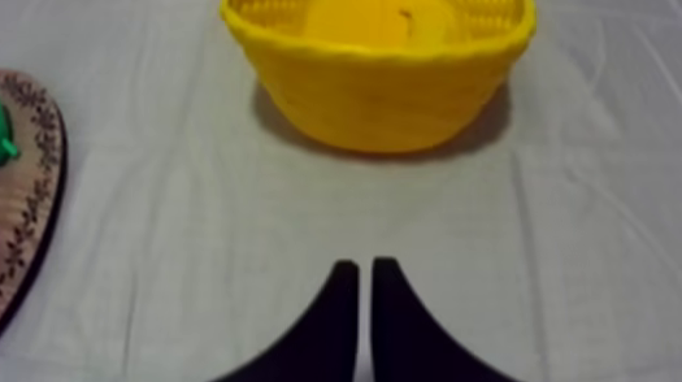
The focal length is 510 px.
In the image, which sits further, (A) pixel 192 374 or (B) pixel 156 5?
(B) pixel 156 5

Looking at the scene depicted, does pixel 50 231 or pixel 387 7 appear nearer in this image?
pixel 50 231

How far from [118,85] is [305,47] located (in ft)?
0.715

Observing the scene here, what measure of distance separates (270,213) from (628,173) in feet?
0.818

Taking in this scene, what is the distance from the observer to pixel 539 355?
0.256 m

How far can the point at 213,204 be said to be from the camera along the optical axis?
318 mm

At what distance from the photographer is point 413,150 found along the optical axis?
12.70 inches

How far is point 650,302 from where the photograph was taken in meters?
0.267

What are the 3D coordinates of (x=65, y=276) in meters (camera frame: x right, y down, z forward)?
(-0.181, 0.056, 0.292)

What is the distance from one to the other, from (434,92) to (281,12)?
163 millimetres

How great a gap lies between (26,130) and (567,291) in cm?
41.1

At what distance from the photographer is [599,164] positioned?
0.324 m

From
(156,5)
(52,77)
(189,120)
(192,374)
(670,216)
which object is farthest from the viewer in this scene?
(156,5)

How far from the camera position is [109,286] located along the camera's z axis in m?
0.288

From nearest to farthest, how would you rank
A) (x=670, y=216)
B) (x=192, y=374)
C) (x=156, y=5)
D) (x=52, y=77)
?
(x=192, y=374) → (x=670, y=216) → (x=52, y=77) → (x=156, y=5)

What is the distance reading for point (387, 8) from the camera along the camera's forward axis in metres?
0.412

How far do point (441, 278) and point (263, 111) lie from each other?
0.567ft

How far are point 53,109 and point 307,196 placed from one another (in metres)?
0.224

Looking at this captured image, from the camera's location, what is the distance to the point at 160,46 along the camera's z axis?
40.3 cm

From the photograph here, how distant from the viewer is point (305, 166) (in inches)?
13.02

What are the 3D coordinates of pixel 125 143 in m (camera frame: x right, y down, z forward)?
(-0.160, -0.034, 0.348)

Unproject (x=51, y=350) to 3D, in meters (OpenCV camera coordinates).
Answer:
(-0.181, 0.098, 0.265)

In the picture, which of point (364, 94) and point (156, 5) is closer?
point (364, 94)
